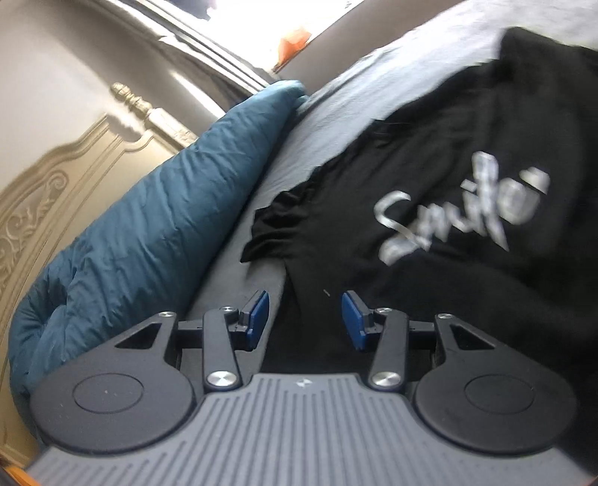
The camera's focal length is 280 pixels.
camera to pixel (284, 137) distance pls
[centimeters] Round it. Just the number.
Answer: 76
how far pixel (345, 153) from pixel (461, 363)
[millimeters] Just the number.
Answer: 380
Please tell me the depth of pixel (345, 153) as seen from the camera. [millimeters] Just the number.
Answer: 399
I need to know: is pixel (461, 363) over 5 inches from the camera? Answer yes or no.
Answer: No.
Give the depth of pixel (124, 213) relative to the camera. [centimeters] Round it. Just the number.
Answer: 59
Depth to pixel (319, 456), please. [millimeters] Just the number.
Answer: 40
